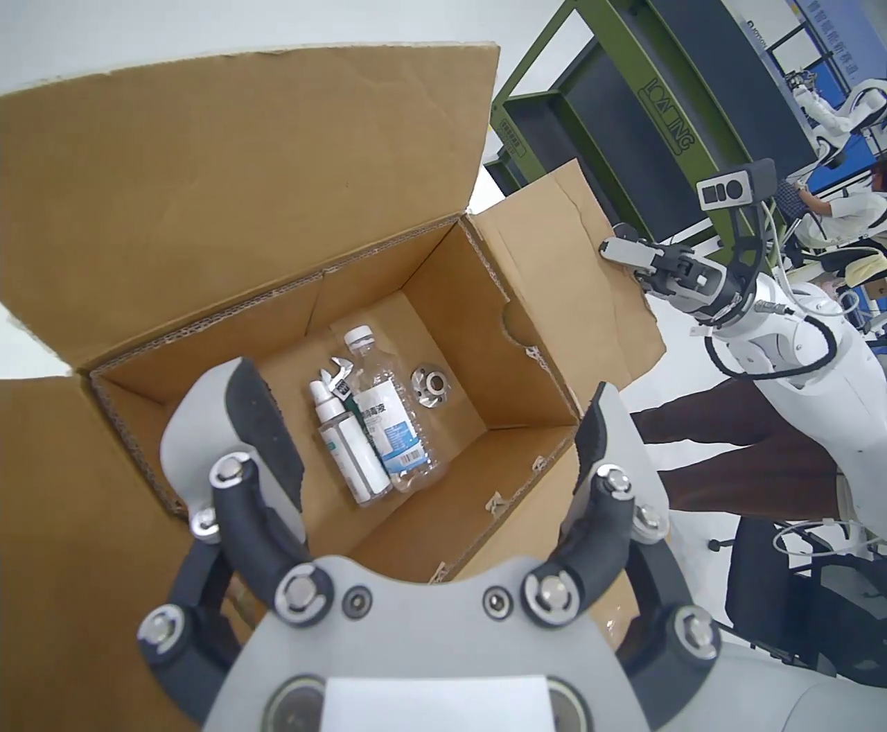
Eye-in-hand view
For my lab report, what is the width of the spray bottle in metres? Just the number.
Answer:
0.039
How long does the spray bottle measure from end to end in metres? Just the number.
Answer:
0.136
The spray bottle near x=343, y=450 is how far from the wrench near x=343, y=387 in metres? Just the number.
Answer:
0.074
